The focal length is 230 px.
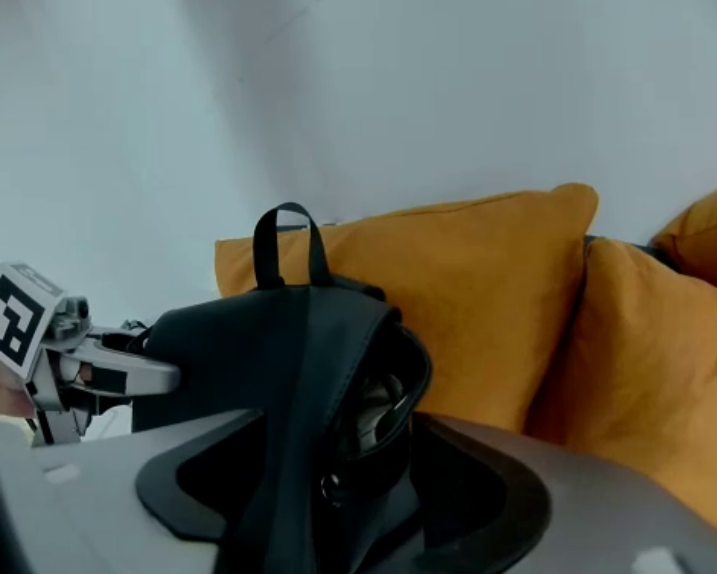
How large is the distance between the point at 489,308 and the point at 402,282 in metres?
0.064

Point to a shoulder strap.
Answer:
[294, 413]

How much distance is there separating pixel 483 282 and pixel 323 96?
0.293 m

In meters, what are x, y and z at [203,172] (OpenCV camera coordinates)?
(-0.395, -0.308, 0.497)

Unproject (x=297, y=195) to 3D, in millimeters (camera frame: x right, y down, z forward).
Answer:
(-111, -172, 409)

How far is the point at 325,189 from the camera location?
14.44 inches

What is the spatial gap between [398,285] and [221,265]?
0.364 m

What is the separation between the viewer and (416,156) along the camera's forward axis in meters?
0.259

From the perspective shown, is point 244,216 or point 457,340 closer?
point 457,340

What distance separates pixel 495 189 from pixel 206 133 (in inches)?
21.46

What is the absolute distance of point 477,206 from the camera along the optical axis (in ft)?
0.528

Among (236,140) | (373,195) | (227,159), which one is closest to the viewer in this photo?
(373,195)

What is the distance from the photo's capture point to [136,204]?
75.1cm

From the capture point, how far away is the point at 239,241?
39.8cm

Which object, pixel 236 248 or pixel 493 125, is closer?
pixel 493 125

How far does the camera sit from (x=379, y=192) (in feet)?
1.055

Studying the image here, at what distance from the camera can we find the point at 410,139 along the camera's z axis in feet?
0.814

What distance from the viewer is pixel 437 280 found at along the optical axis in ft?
0.527
